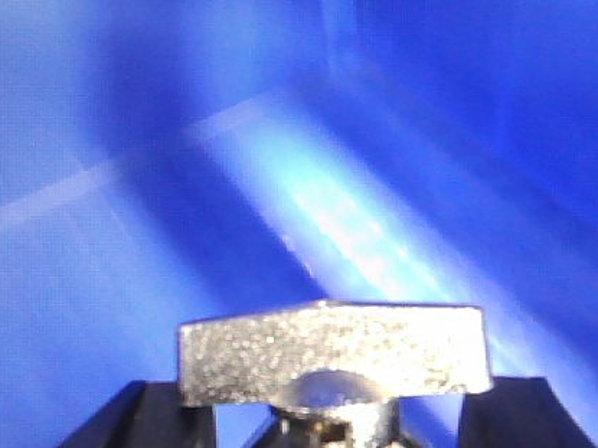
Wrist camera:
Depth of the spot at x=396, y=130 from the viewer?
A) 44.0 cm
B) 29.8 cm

A

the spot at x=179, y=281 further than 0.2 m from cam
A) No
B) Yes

B

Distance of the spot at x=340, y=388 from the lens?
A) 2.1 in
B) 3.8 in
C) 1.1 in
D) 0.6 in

B

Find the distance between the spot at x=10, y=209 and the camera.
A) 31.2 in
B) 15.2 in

B

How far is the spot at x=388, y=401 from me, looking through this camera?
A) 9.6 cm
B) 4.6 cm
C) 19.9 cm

A

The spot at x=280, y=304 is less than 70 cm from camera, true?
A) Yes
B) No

A

